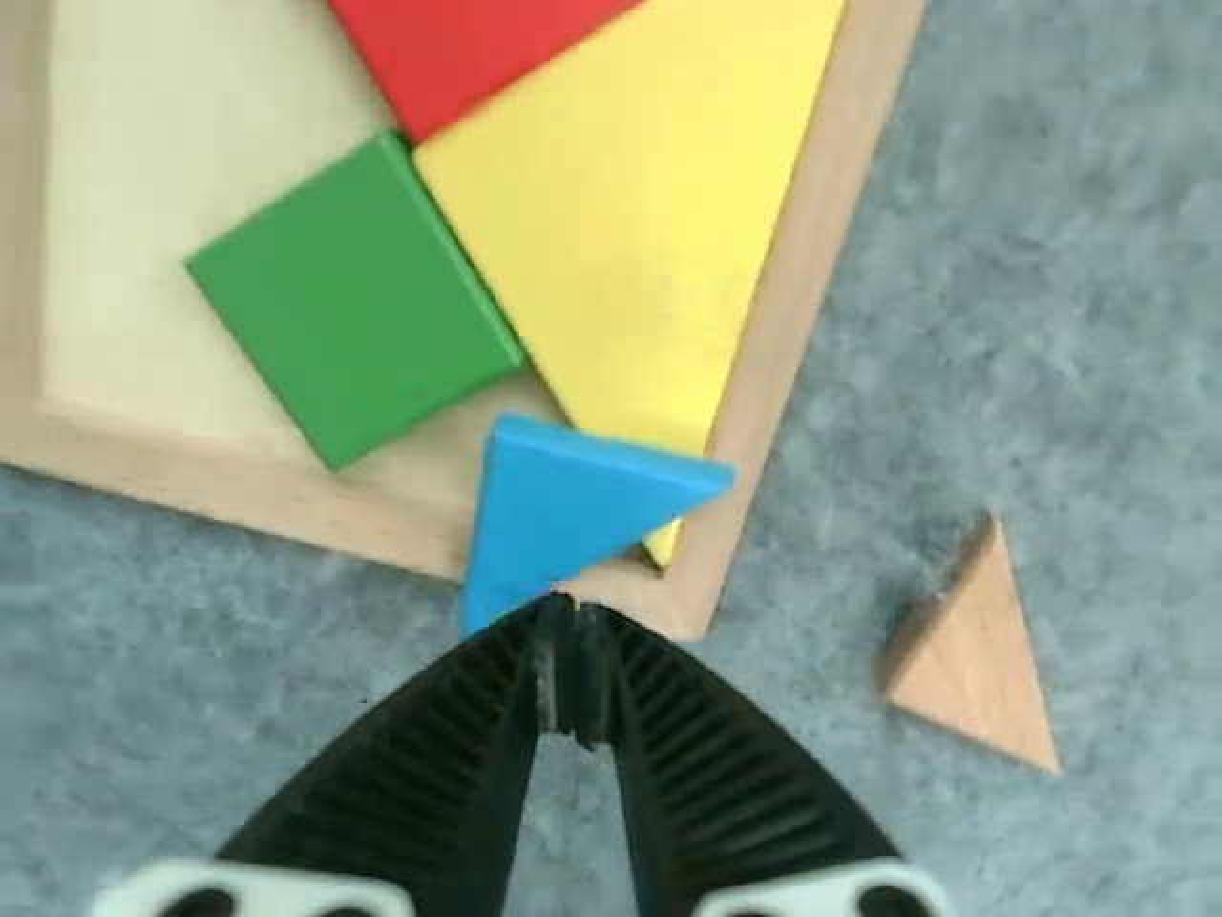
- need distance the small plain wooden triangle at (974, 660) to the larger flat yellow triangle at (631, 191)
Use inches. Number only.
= 4
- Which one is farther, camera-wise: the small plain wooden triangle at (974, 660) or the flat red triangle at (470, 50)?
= small plain wooden triangle
